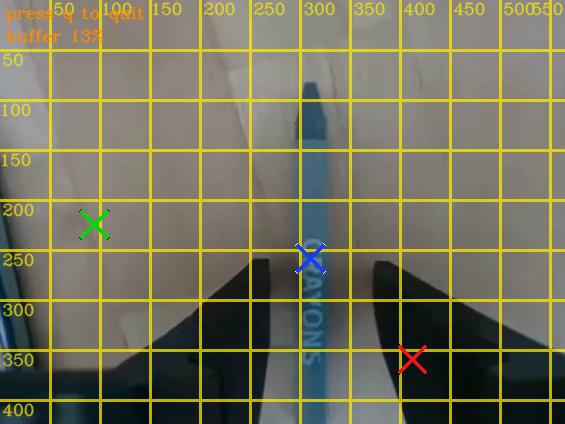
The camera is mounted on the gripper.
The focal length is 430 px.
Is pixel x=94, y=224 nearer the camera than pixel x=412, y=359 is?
no
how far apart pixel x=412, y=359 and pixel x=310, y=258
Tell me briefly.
~40 mm
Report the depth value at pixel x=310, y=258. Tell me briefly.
116 mm, roughly.
